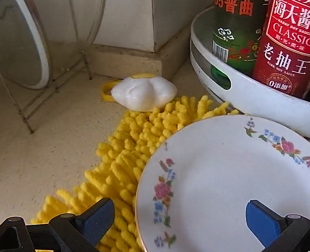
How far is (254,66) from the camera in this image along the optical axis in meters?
0.219

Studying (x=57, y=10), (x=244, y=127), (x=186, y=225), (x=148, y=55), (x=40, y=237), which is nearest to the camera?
(x=40, y=237)

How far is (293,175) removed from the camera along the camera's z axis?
180mm

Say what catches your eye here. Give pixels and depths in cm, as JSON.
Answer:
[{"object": "flowered plate", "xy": [234, 184], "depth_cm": 18.2}, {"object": "yellow mat", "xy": [130, 155], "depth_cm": 19.7}]

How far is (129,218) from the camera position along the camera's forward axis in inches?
6.53

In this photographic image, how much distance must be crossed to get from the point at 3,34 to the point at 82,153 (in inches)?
6.74

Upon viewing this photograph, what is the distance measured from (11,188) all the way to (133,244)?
0.479ft

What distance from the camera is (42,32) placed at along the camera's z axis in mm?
177

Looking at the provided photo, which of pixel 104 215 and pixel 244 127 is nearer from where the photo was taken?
pixel 104 215

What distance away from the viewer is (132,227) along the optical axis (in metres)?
0.162

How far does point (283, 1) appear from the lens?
0.149 metres

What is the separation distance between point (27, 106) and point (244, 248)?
0.290 metres

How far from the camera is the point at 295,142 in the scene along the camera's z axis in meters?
0.193

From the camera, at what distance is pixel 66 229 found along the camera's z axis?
3.31 inches

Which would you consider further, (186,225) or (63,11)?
(63,11)

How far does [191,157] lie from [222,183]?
0.034m

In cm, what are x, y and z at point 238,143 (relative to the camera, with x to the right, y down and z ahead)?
(7.4, 1.5, 20.5)

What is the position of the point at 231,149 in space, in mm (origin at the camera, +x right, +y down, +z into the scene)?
(67, 20, 203)
